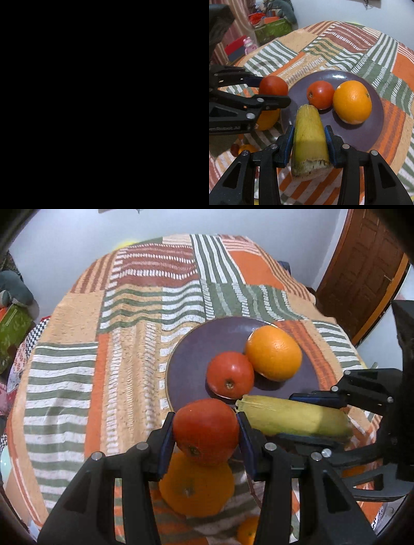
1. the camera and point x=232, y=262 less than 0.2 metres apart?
Nope.
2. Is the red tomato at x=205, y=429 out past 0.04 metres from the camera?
Yep.
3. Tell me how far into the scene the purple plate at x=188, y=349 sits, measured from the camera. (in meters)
0.196 metres.
